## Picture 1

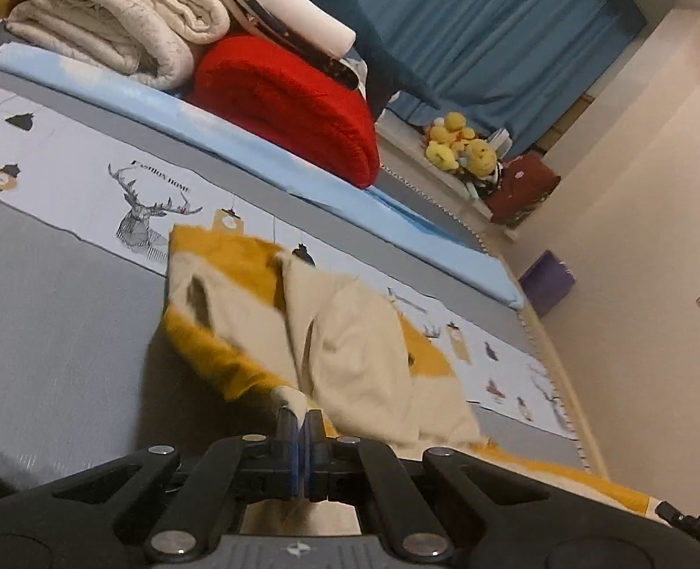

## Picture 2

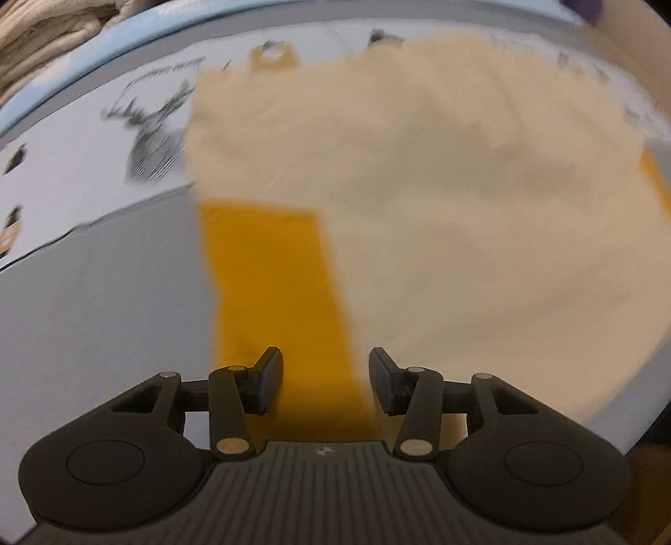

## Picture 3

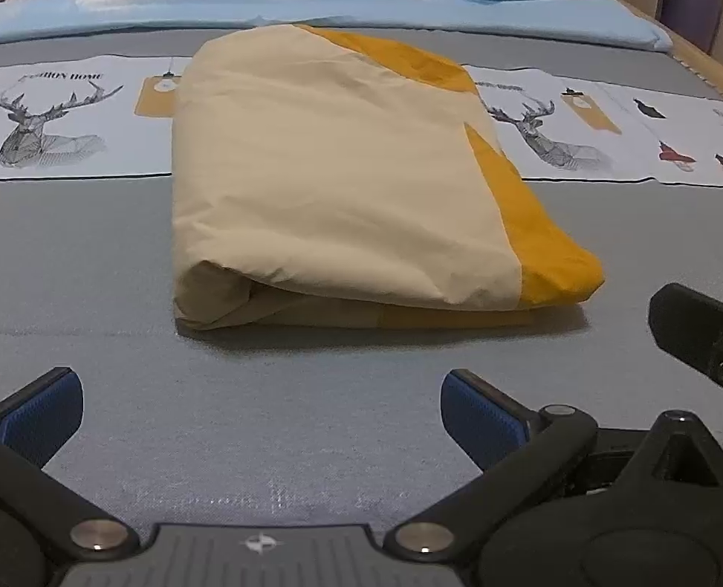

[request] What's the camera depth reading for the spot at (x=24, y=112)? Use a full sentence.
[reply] The distance from the camera to the spot at (x=24, y=112) is 55.5 centimetres.
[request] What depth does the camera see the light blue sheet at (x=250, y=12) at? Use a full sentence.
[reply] In camera coordinates, the light blue sheet at (x=250, y=12) has a depth of 85.1 centimetres.
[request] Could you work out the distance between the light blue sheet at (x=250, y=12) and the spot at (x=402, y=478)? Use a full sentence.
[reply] Taking depth into account, the light blue sheet at (x=250, y=12) and the spot at (x=402, y=478) are 82.7 centimetres apart.
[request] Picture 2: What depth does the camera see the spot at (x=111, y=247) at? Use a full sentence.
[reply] The spot at (x=111, y=247) has a depth from the camera of 22.6 centimetres.
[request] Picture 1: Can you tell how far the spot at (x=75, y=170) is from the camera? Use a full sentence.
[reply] The z-distance from the camera to the spot at (x=75, y=170) is 58.5 centimetres.
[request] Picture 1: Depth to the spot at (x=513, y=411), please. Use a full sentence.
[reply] The spot at (x=513, y=411) is at a depth of 100.3 centimetres.
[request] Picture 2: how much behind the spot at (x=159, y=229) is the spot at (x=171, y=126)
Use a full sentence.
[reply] The depth of the spot at (x=171, y=126) exceeds that of the spot at (x=159, y=229) by 5.1 centimetres.
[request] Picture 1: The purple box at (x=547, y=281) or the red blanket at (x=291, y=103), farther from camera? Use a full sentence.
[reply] Of the two, the purple box at (x=547, y=281) and the red blanket at (x=291, y=103), the farther is the purple box.
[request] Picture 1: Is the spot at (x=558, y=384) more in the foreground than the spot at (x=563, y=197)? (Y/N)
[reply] Y
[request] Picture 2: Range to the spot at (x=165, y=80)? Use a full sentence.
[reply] The spot at (x=165, y=80) sits 32.8 centimetres from the camera.
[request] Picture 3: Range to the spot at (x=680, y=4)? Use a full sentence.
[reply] The spot at (x=680, y=4) has a depth from the camera of 129.5 centimetres.
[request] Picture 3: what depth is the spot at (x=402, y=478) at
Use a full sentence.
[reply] As far as I can tell, the spot at (x=402, y=478) is 31.8 centimetres from the camera.
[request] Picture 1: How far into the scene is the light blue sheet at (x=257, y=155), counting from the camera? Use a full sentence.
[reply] The picture puts the light blue sheet at (x=257, y=155) at a depth of 100.7 centimetres.
